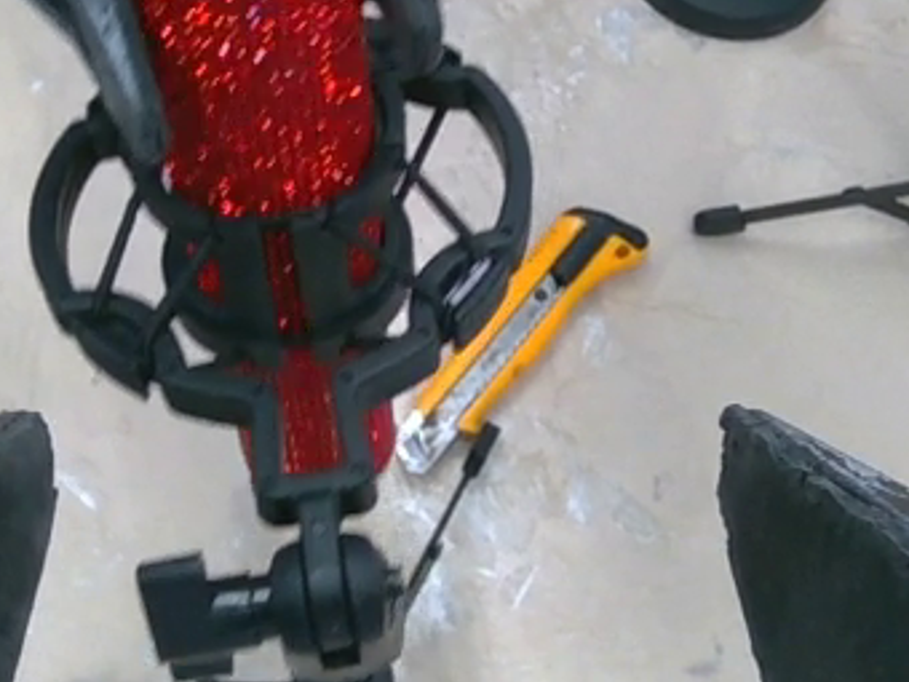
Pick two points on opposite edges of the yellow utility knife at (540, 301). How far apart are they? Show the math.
Physical size ≈ 13.9 cm
Opposite edges: (397, 455), (618, 219)
Size in the image = √((618 - 397)² + (455 - 219)²) = 323 px
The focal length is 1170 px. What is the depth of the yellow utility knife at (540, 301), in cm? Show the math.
Distance = focal length × physical size / size in the image = 1170 × 13.9 / 323 = 50.3 cm
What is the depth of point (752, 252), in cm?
52.3
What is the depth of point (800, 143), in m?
0.546
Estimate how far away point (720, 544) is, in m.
0.470
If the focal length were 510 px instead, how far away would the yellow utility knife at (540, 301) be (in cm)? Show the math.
Distance = focal length × physical size / size in the image = 510 × 13.9 / 323 = 21.9 cm
